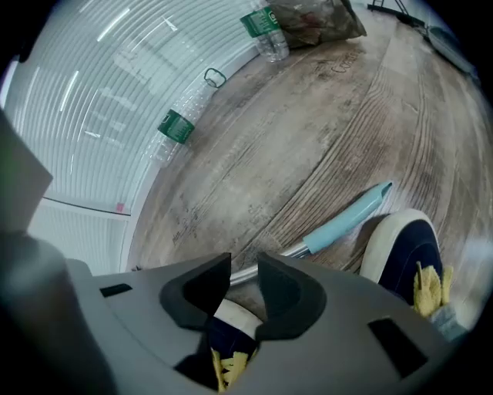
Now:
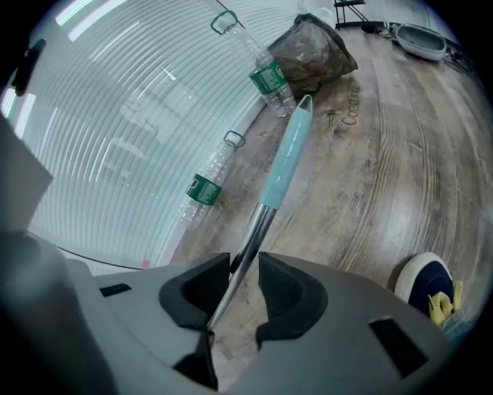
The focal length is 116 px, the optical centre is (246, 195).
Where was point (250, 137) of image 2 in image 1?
[234, 79]
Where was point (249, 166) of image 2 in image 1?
[224, 103]
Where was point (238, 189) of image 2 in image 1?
[209, 125]
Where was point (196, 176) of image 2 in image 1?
[170, 111]
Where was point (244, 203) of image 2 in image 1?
[211, 137]
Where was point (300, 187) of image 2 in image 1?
[266, 118]
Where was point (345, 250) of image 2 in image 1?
[303, 183]
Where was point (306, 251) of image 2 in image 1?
[257, 181]
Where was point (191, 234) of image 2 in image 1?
[162, 175]
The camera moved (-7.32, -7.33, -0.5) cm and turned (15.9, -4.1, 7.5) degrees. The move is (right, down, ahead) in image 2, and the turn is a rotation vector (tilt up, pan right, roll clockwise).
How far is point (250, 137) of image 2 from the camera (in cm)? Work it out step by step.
In image 1: (234, 79)
Lens distortion: too large to triangulate
Depth by eye: about 39.0 cm
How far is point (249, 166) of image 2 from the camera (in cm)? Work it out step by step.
In image 1: (224, 103)
Lens distortion: too large to triangulate
Depth by eye: about 33.9 cm
